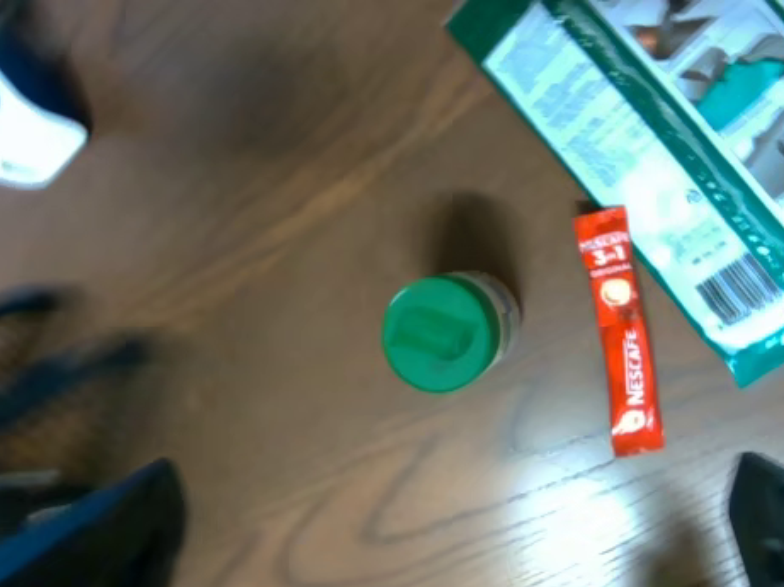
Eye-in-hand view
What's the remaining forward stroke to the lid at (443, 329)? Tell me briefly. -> About 20.2 centimeters, forward only.
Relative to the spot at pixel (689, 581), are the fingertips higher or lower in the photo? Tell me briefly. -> In the photo, the fingertips appear higher than the spot at pixel (689, 581).
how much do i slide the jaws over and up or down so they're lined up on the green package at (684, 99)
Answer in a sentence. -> You'd go 12.9 centimeters to the right and 4.8 centimeters up.
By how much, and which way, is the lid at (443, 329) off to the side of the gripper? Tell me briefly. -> Just about 0.4 centimeters to the left.
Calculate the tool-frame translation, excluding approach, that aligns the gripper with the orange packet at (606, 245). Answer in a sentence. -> To line the gripper up with the orange packet at (606, 245) in its own frame, it should move 9.6 centimeters to the right and 3.7 centimeters down.
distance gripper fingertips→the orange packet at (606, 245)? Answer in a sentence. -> It measures 27.1 centimeters.
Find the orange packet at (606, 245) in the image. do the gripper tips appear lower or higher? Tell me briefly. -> The gripper tips are lower in the image.
